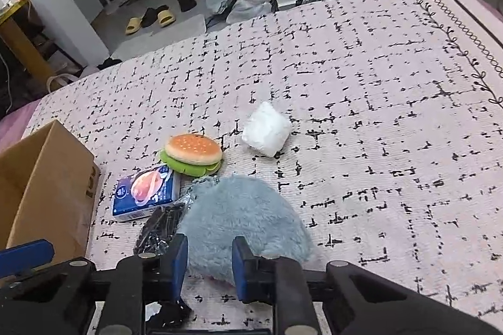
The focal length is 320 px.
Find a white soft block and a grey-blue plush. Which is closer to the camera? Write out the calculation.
White soft block: at (267, 130), depth ≈ 28.9 cm
Grey-blue plush: at (238, 205), depth ≈ 19.1 cm
Compare the depths: 19.1 < 28.9
Closer: grey-blue plush
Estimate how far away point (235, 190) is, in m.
0.198
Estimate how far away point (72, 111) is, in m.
0.585
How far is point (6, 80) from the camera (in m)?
1.262
